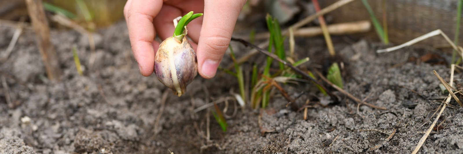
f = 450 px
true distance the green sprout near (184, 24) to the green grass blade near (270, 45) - 0.067 meters.
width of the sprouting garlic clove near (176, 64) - 0.022 meters.
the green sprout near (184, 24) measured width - 0.005 meters.
